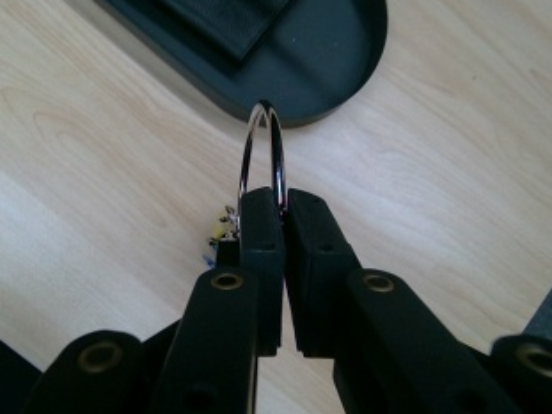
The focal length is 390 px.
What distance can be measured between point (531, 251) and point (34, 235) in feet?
1.278

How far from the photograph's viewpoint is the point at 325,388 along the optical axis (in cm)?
29.5

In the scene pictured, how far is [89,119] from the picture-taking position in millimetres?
276

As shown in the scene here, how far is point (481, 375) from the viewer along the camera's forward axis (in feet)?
0.173

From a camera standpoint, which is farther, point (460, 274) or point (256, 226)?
point (460, 274)

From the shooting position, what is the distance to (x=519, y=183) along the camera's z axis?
0.333m

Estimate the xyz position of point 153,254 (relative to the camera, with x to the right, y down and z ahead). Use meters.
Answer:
(-0.091, 0.035, 0.279)

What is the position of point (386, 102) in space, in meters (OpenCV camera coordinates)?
(0.088, -0.084, 0.317)

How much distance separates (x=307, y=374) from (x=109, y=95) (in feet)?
0.845

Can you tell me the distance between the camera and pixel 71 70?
0.276 m

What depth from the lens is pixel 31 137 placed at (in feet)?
0.881

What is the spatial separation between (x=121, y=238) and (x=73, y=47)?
0.487 feet

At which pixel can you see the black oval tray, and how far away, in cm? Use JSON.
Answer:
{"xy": [334, 55], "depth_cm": 30.9}

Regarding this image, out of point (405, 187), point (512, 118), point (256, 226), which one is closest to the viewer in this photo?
point (256, 226)

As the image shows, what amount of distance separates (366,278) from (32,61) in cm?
30.4

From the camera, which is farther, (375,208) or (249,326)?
(375,208)

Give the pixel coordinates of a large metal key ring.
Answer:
(263, 155)

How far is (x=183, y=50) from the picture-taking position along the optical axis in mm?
289

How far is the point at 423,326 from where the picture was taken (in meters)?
0.063
